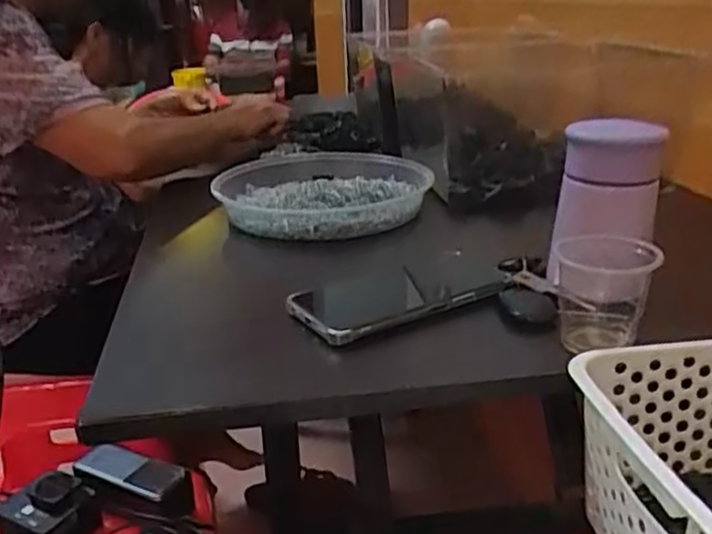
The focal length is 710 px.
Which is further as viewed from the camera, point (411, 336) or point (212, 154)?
point (212, 154)

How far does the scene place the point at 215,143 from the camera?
1.12m

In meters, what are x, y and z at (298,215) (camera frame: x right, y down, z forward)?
(-0.056, -0.050, 0.695)

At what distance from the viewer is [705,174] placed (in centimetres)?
93.5

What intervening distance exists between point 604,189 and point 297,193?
31.9 centimetres

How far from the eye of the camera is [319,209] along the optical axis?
2.298ft

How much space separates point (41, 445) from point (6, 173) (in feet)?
1.38

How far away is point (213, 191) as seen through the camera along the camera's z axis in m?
0.77

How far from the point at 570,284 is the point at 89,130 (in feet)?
2.21

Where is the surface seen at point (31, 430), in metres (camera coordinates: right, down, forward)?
(-0.500, 0.251, 1.062)

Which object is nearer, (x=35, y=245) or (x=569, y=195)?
(x=569, y=195)

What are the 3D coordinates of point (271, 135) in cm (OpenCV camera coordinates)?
(-13.7, -21.2, 114.9)

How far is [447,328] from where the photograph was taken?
516mm

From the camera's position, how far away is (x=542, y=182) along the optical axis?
0.80 metres

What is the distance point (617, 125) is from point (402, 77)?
0.75m

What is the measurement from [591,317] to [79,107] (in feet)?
2.35

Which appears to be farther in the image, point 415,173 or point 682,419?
point 415,173

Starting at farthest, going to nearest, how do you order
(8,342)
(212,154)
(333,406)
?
1. (212,154)
2. (8,342)
3. (333,406)

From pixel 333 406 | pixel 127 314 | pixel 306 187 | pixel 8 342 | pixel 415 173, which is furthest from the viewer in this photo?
pixel 8 342

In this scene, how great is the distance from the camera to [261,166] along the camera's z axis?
900 millimetres

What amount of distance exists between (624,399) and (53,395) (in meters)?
0.88

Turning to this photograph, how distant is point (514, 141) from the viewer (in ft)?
2.99

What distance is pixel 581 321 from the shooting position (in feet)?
1.66
